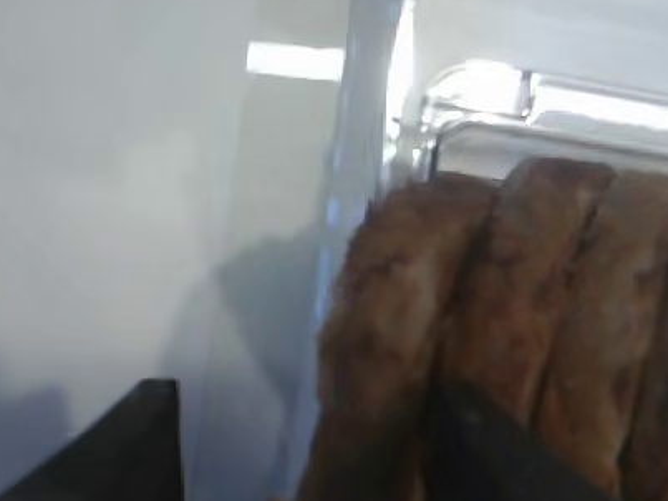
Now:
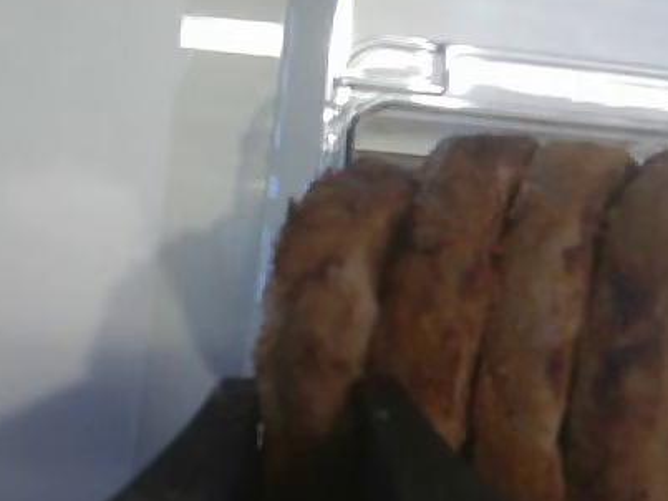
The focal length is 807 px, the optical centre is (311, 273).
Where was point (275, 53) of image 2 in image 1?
[335, 77]
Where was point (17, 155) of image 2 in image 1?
[87, 170]
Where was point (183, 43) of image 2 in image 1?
[248, 67]
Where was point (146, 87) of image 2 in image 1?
[212, 106]
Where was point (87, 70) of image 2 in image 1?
[156, 90]
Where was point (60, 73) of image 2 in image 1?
[130, 93]
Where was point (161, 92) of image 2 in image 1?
[226, 111]
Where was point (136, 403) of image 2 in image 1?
[195, 415]
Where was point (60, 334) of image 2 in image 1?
[123, 344]
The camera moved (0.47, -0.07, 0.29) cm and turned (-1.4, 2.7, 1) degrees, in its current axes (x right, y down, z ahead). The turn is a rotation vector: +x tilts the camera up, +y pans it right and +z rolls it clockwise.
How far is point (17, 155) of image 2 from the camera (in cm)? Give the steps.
In image 1: (87, 170)
Lens distortion: small
With the camera's turn undone = (87, 170) rotated by (1.4, -2.7, -1) degrees = (43, 153)
Parallax in x = 43 - 17 = 26 px
Pixels from centre = 43 - 311 = -268 px
Depth = (focal length * move right - pixels from centre * move ahead) / parallax = (807 * 0.47 - (-268) * 0.29) / 26 = (379.29 - (-77.72)) / 26 = 457.01 / 26 = 17.6 cm
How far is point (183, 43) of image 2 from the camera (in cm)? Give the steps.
In image 1: (248, 67)
Lens distortion: small
With the camera's turn undone = (248, 67) rotated by (1.4, -2.7, -1) degrees = (205, 46)
Parallax in x = 205 - 183 = 22 px
Pixels from centre = 205 - 311 = -106 px
Depth = (focal length * move right - pixels from centre * move ahead) / parallax = (807 * 0.47 - (-106) * 0.29) / 22 = (379.29 - (-30.74)) / 22 = 410.03 / 22 = 18.6 cm
